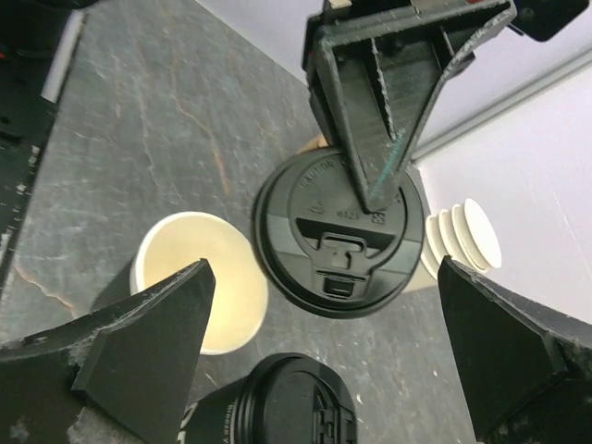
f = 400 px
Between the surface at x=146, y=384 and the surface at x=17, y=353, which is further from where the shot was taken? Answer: The surface at x=146, y=384
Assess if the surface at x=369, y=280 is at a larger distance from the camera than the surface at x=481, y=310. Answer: Yes
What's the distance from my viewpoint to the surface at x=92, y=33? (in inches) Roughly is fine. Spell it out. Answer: Sixteen inches
